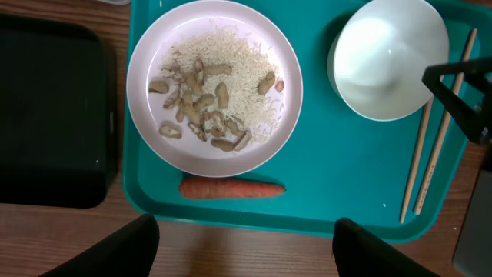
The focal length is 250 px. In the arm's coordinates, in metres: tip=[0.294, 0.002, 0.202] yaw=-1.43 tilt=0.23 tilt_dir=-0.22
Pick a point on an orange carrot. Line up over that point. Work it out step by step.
Orange carrot: at (198, 188)
Where the gripper would land: (231, 127)
Offset right in the image: about -0.039 m
Offset up in the image: about -0.068 m
Image right, in the arm's axes = (cos(yaw), sin(yaw)) = (cos(-1.43), sin(-1.43)) = (0.140, -0.990)
Image up, in the arm's axes = (-sin(yaw), cos(yaw)) = (0.990, 0.140)
Move = offset right * image right + offset up * image up = -0.039 * (0.140, -0.990) + (-0.068) * (0.990, 0.140) = (-0.073, 0.029) m
New position = tip + move = (0.294, 0.002) + (-0.073, 0.029) = (0.221, 0.031) m
Length of the move = sqrt((-0.073)^2 + 0.029^2) = 0.079 m
Already lined up (within 0.02 m)? 0.079 >= 0.02, so no
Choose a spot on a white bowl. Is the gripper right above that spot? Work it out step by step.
White bowl: at (393, 41)
Where the gripper would land: (231, 127)
Offset right in the image: about 0.180 m
Offset up in the image: about 0.097 m
Image right, in the arm's axes = (cos(yaw), sin(yaw)) = (cos(-1.43), sin(-1.43)) = (0.140, -0.990)
Image up, in the arm's axes = (-sin(yaw), cos(yaw)) = (0.990, 0.140)
Move = offset right * image right + offset up * image up = 0.180 * (0.140, -0.990) + 0.097 * (0.990, 0.140) = (0.121, -0.165) m
New position = tip + move = (0.294, 0.002) + (0.121, -0.165) = (0.415, -0.163) m
Length of the move = sqrt(0.121^2 + (-0.165)^2) = 0.205 m
Lined up (within 0.02 m)? 0.205 >= 0.02, so no
